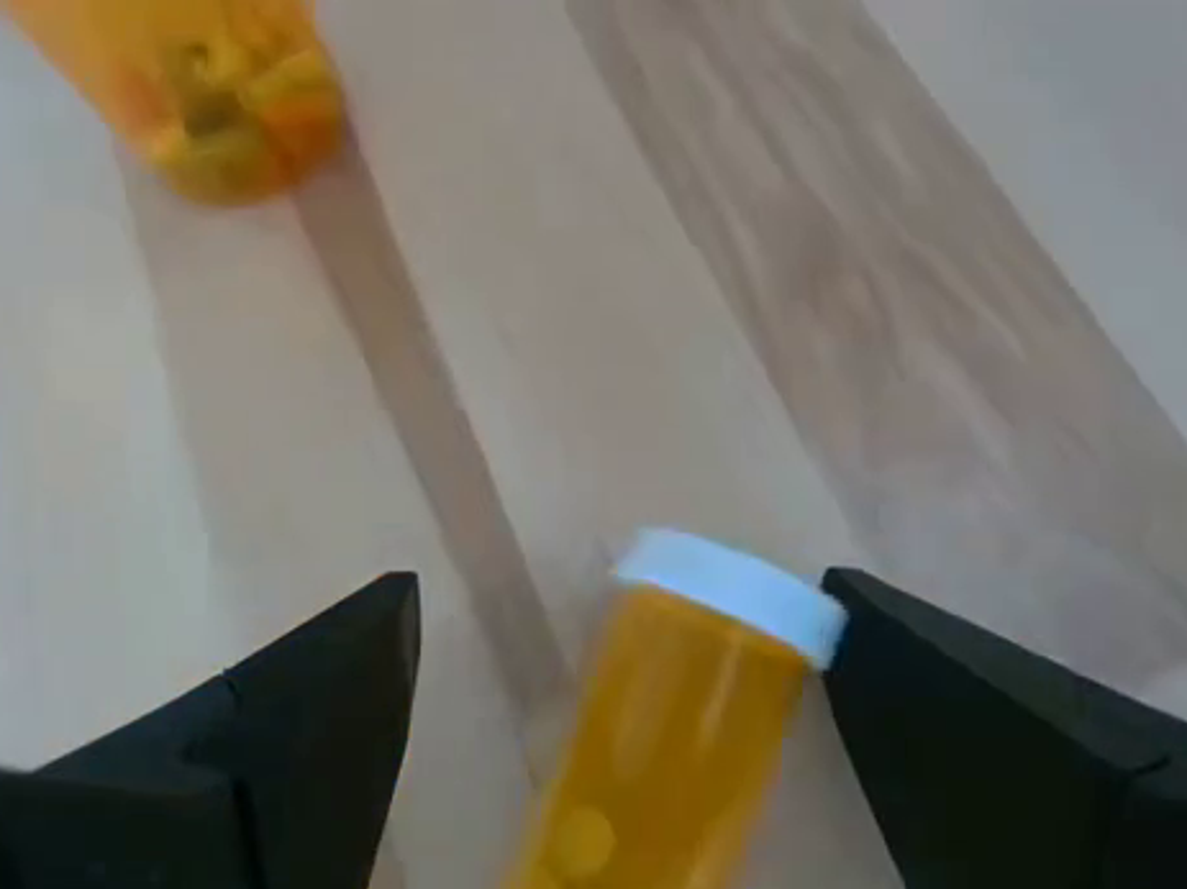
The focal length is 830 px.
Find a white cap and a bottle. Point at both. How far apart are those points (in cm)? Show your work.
White cap: at (675, 562), depth: about 9.5 cm
Bottle: at (726, 628), depth: about 9.1 cm
Difference across the image: about 0.9 cm
Depth difference = 9.5 - 9.1 = 0.4 cm
Total distance = sqrt(difference across the image^2 + depth difference^2) = sqrt(0.9^2 + 0.4^2) = 1.0 cm
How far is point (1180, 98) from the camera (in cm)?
12.1
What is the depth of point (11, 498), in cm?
12.5
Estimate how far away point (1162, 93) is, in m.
0.121
